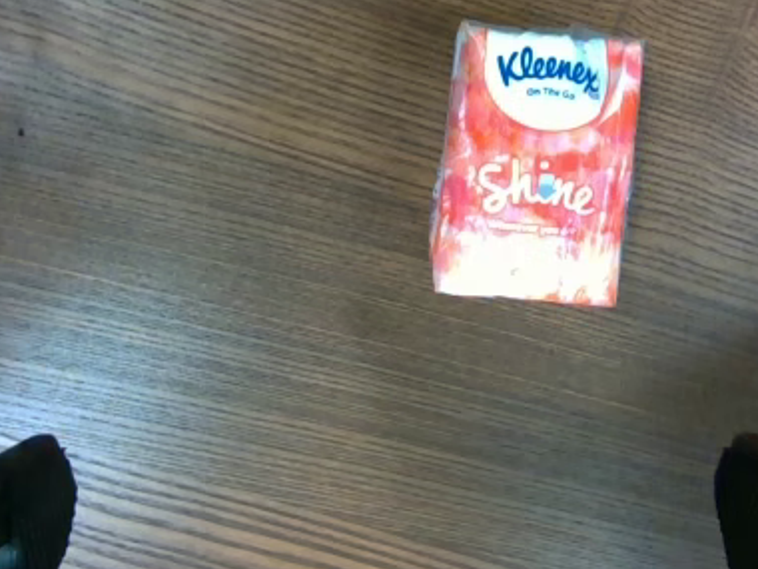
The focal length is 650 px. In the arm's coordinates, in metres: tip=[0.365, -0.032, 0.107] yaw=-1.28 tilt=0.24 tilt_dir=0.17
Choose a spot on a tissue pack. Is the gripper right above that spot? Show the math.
Tissue pack: at (541, 162)
Spot straight below the gripper: (384, 264)
Gap right in the image ~ 0.042 m
Gap up in the image ~ 0.036 m
Image right, in the arm's axes = (cos(yaw), sin(yaw)) = (cos(-1.28), sin(-1.28)) = (0.287, -0.958)
Image up, in the arm's axes = (-sin(yaw), cos(yaw)) = (0.958, 0.287)
Move = gap right * image right + gap up * image up = 0.042 * (0.287, -0.958) + 0.036 * (0.958, 0.287) = (0.047, -0.030) m
Goal = tip + move = (0.365, -0.032) + (0.047, -0.030) = (0.412, -0.062) m
Length of the move = sqrt(0.047**2 + (-0.030)**2) = 0.056 m
Lined up (within 0.02 m)? 0.056 >= 0.02, so no
